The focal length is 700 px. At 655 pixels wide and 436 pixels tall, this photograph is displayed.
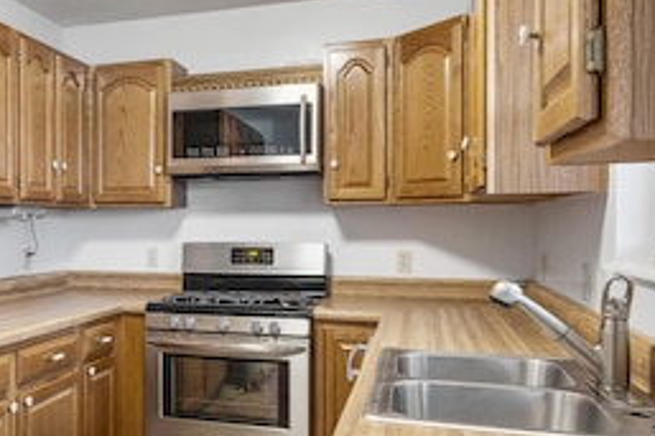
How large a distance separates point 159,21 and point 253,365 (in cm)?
204

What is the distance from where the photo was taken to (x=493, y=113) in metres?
2.26

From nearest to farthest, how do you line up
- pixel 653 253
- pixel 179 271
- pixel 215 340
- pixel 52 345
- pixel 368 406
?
pixel 368 406
pixel 653 253
pixel 52 345
pixel 215 340
pixel 179 271

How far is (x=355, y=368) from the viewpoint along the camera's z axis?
2937 millimetres

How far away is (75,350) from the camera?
2764 mm

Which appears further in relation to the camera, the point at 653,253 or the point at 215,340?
the point at 215,340

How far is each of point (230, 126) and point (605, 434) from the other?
2.41 metres

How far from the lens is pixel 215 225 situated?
12.7 feet

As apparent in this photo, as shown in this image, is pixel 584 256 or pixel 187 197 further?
pixel 187 197

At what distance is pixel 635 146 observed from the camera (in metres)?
1.09

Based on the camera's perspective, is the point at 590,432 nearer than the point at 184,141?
Yes

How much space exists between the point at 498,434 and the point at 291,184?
101 inches

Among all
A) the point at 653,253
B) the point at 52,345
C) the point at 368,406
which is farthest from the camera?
the point at 52,345

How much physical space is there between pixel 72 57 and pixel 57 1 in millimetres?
306

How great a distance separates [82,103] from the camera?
3.47m

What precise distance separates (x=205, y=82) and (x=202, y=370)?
145 centimetres

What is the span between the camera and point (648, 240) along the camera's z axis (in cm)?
205

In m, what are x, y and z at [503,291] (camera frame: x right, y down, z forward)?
(0.38, 0.17, 1.81)

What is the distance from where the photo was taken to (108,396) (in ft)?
10.1

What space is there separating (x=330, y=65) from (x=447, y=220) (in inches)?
38.3

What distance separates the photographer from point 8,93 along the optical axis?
2790 millimetres

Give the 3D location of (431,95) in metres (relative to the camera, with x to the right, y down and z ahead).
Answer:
(0.41, -0.54, 3.34)

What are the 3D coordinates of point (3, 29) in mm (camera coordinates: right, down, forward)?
(-1365, -806, 2747)
